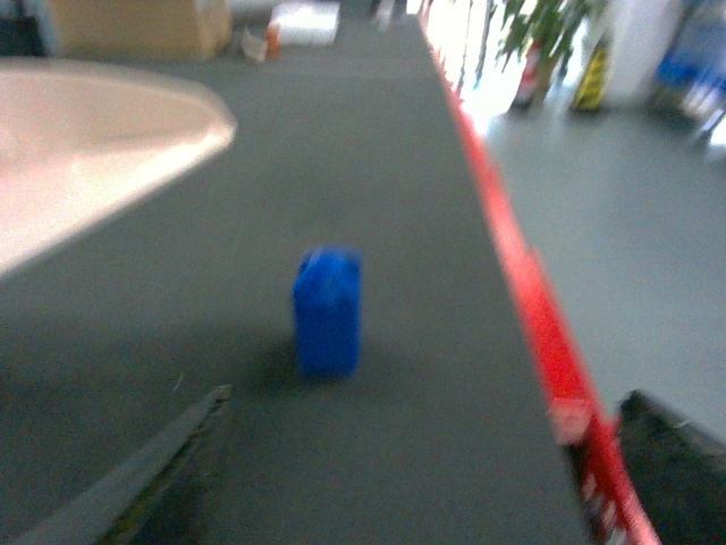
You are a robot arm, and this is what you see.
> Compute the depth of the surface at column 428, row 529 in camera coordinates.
The surface at column 428, row 529 sits about 26.5 cm away.
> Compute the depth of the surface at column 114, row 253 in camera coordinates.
The surface at column 114, row 253 sits about 46.6 cm away.
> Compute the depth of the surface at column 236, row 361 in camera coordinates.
The surface at column 236, row 361 sits about 35.6 cm away.
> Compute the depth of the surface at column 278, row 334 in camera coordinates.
The surface at column 278, row 334 sits about 38.1 cm away.
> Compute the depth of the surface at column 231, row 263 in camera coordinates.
The surface at column 231, row 263 sits about 46.2 cm away.
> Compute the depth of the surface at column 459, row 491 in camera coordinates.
The surface at column 459, row 491 sits about 28.3 cm away.
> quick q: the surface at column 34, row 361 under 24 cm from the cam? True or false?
false
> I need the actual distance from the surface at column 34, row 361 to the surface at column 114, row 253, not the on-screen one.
It's about 14.8 cm.
